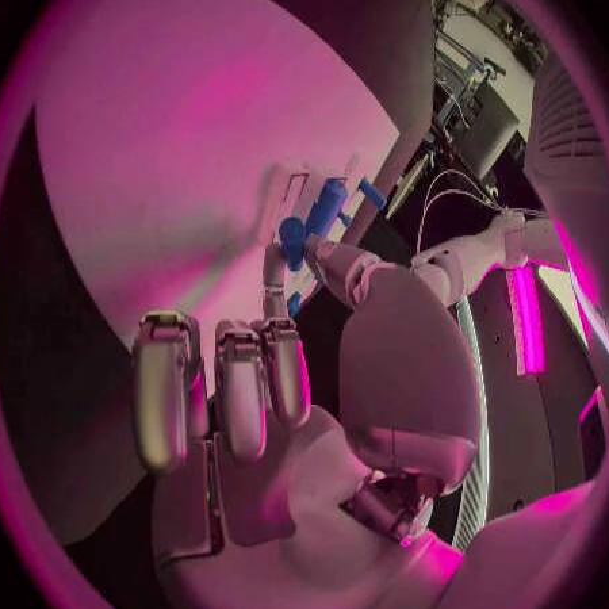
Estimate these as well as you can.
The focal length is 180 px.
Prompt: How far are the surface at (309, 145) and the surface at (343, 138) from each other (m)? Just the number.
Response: 0.048

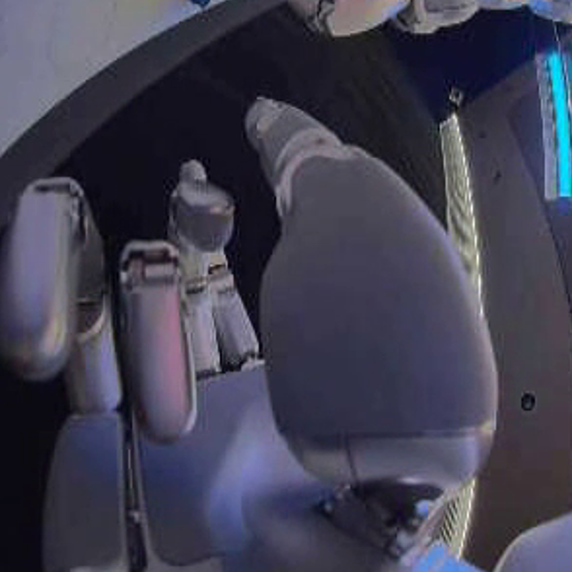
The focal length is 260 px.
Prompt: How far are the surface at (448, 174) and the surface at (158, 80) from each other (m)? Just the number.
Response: 2.999

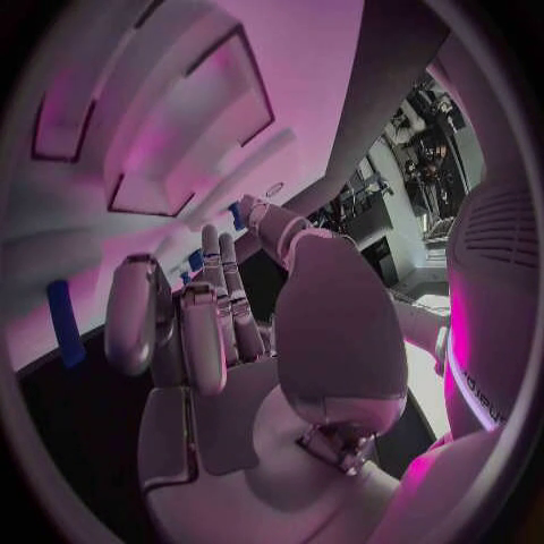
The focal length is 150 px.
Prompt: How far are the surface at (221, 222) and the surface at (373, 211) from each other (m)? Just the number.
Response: 1.644

